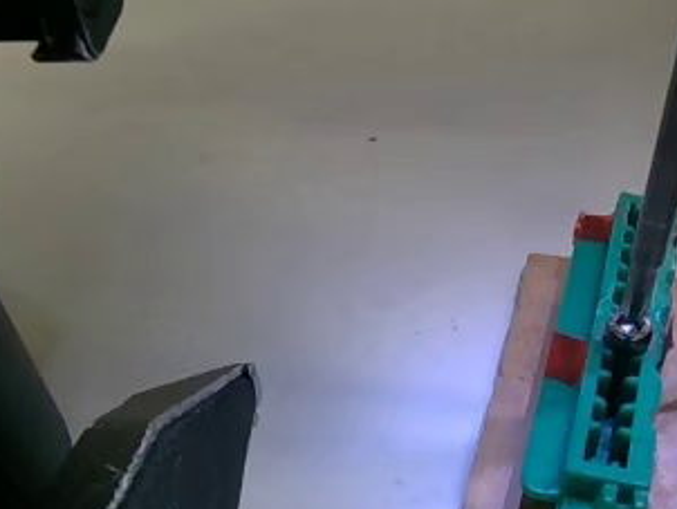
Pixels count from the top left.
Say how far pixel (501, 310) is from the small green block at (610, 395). 29 mm
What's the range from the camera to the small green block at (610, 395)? 91 mm
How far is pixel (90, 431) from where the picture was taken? 79 mm
